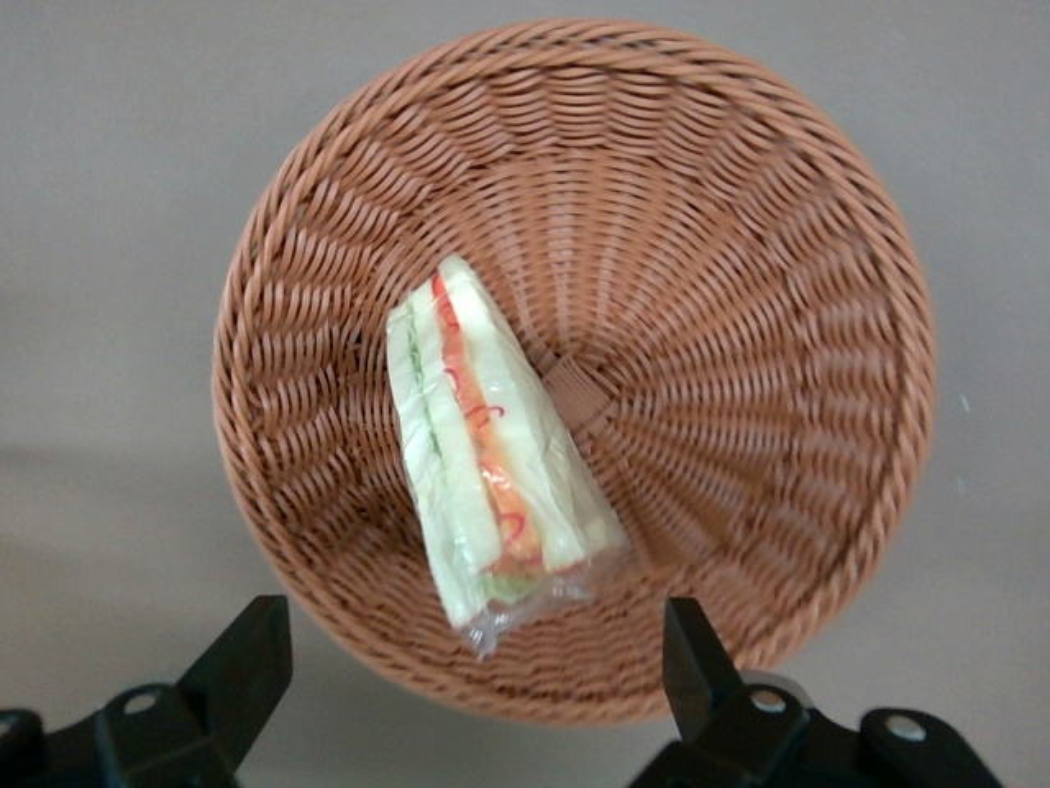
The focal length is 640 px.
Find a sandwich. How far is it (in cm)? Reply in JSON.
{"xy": [493, 452], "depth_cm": 21.0}
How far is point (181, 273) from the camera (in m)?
0.304
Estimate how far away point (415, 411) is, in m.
0.229
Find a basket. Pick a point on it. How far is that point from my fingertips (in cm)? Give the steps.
Where the fingertips would meet: pixel (482, 606), depth ≈ 16.3 cm
Basket: pixel (737, 329), depth ≈ 28.9 cm
Ahead = object depth - fingertip depth = 28.9 - 16.3 = 12.6 cm
Right of the fingertips ≈ 10.7 cm
Down from the fingertips ≈ -8.6 cm
Total distance = √(ahead² + right² + down²) = √(12.6² + 10.7² + (-8.6)²) = 18.6 cm
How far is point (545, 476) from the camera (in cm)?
20.7
